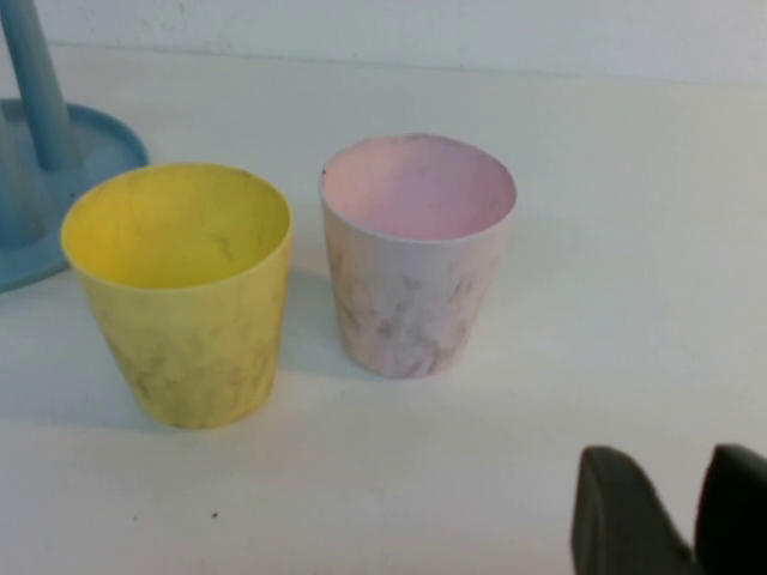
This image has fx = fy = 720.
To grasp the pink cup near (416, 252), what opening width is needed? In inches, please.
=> Roughly 2.6 in.
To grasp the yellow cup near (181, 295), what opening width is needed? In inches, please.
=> Roughly 2.7 in.
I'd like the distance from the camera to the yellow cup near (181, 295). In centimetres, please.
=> Somewhere near 22.5 cm.
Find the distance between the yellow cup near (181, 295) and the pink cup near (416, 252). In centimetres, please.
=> Close to 8.0 cm.
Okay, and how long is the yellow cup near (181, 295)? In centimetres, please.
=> I'd say 10.2 cm.
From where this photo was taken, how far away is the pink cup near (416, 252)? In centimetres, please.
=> Its depth is about 25.2 cm.
